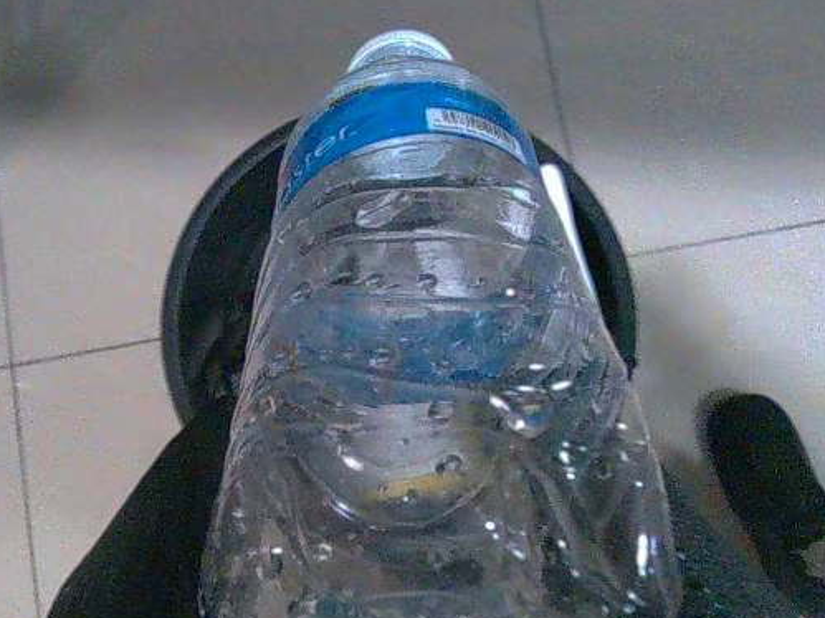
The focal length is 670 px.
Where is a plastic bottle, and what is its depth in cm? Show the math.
Position in the image: (453, 375)
Edges: (245, 367), (649, 446)
Size in the image = √((649 − 245)² + (446 − 367)²) = 412 px
Physical size ≈ 4.9 cm
Depth = focal length × physical size / size in the image = 670 × 4.9 / 412 = 8.0 cm
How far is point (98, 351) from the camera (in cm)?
62.9
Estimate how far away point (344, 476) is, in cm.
6.9
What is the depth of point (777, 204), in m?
0.594
